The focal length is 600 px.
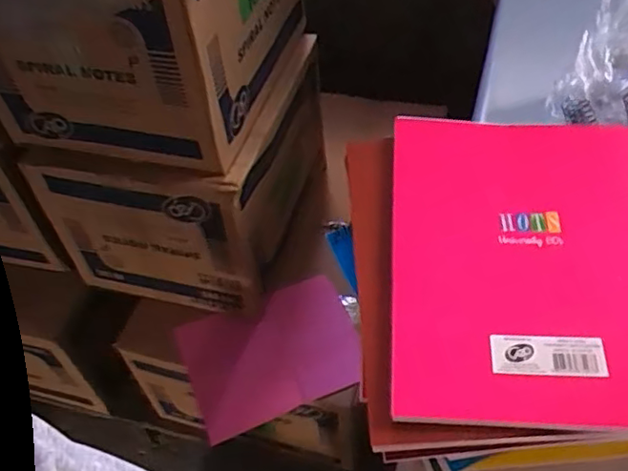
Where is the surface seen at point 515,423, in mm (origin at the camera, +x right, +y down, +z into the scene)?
(126, 118, 377)

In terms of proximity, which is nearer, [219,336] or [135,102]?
[135,102]

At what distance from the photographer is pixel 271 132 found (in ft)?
2.98

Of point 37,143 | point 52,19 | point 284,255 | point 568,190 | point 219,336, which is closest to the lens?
point 568,190

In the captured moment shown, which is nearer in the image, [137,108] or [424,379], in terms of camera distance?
[424,379]

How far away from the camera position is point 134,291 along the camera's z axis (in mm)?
1012

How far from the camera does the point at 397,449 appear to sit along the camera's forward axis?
1.264ft

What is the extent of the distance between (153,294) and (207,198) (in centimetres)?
27.6

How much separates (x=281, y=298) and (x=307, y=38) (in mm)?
432

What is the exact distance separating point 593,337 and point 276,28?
66.5 centimetres

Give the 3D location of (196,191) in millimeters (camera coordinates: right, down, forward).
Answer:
(-157, -59, 801)

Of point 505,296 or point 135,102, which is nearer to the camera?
point 505,296

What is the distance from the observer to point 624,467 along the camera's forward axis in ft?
1.35

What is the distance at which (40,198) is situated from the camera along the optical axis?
89.4cm

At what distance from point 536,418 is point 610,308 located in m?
0.10

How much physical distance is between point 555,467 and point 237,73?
58.2 cm

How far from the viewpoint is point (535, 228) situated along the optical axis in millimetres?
456

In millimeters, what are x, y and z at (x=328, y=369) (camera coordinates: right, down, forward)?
(22, 199, 897)

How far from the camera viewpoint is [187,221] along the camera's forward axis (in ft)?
2.78

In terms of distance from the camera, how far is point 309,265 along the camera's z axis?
45.90 inches

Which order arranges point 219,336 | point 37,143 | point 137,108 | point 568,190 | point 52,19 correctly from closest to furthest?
point 568,190, point 52,19, point 137,108, point 37,143, point 219,336

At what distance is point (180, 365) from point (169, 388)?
8.4cm

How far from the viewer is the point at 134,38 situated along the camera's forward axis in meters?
0.68
